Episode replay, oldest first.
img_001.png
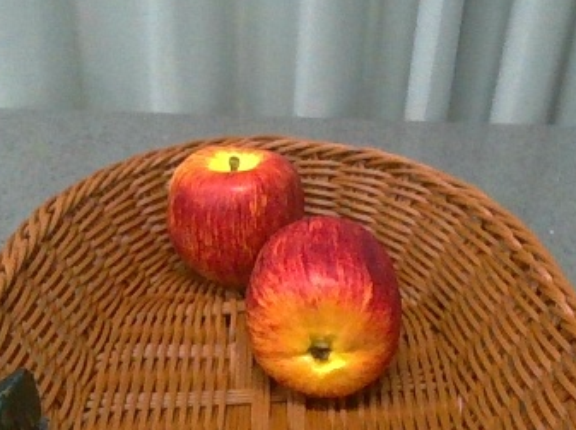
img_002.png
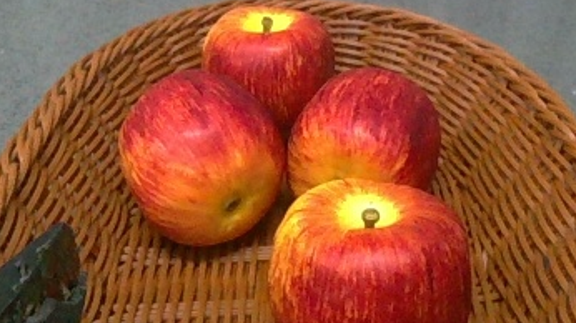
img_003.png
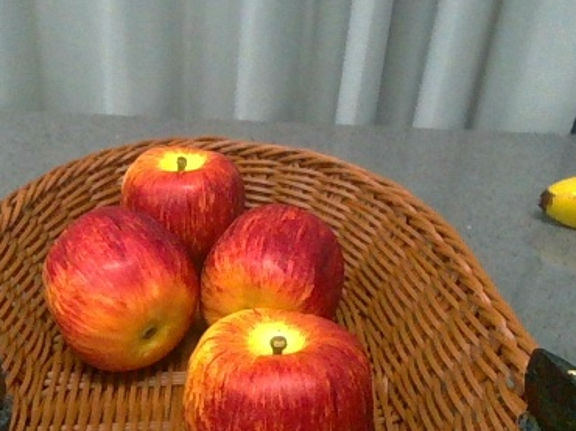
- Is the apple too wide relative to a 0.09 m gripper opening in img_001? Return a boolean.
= False
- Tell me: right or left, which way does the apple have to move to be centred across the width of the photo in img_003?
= right
